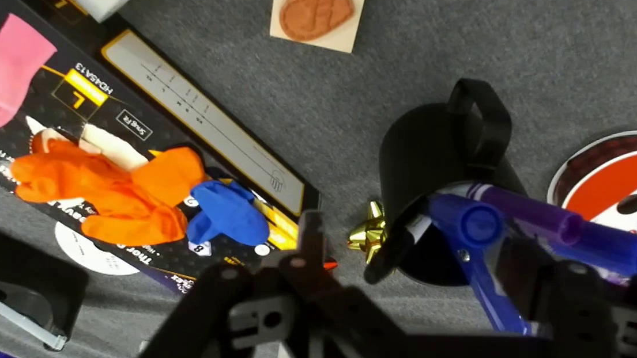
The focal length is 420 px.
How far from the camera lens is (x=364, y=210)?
37.0 centimetres

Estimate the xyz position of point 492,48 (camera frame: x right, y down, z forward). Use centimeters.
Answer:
(11.5, -8.7, 28.0)

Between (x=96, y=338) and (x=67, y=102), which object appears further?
(x=96, y=338)

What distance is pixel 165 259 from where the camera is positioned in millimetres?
328

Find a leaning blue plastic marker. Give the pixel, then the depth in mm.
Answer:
(608, 244), 150 mm

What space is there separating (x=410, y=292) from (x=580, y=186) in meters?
0.19

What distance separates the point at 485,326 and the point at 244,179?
1.082 feet

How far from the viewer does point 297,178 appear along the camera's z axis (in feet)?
1.13

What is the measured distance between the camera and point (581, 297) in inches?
3.87

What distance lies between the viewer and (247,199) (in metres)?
0.28

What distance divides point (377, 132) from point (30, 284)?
0.34 meters

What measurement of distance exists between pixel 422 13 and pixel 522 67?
3.15 inches

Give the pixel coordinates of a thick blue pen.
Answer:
[463,213]

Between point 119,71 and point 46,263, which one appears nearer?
point 119,71

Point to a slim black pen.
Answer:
[394, 251]

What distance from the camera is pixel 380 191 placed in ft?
1.17

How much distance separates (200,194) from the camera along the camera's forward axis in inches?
10.69

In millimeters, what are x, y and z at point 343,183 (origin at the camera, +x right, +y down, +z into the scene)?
(21, 4, 354)

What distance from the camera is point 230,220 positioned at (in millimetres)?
280

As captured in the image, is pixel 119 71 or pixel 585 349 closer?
pixel 585 349
